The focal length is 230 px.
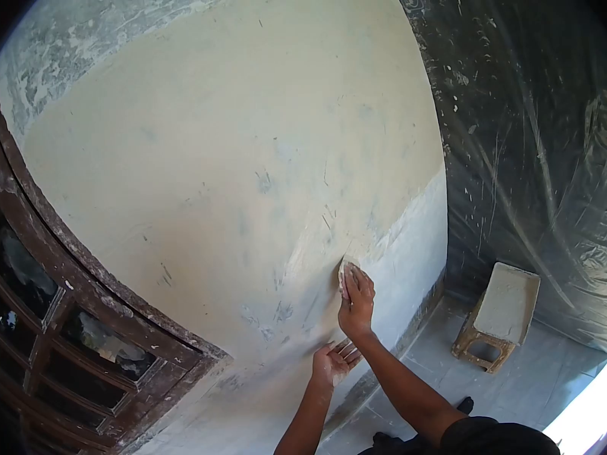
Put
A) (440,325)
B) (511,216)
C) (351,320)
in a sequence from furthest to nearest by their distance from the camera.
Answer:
(440,325) → (511,216) → (351,320)

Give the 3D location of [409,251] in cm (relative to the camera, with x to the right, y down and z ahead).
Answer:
(34.7, 7.6, 71.0)

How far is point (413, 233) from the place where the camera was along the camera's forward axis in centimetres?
70.0

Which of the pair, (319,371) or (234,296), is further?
(319,371)

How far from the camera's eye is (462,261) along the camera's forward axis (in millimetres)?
1015

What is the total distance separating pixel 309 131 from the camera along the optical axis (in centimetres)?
36.0

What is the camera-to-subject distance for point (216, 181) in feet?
0.957

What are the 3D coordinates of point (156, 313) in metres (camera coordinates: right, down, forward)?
(-0.239, 0.137, 0.302)

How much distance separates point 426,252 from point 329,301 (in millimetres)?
530

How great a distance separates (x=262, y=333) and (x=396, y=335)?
770 millimetres

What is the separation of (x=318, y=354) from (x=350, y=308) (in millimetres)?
149

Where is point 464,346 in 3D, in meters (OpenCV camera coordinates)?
(0.847, 0.624, 0.887)

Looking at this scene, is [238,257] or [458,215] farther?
[458,215]

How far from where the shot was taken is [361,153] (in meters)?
0.449

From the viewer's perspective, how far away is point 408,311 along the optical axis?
35.82 inches

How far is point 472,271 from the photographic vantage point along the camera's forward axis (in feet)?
3.290

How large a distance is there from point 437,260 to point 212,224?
3.378ft

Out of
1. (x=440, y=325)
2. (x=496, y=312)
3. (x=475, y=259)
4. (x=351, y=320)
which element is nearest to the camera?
(x=351, y=320)

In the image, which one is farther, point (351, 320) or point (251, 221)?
point (351, 320)

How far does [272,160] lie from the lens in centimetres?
33.6

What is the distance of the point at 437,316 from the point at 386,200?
1.178m

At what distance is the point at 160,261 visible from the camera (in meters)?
0.267

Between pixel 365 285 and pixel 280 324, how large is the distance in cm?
19.1
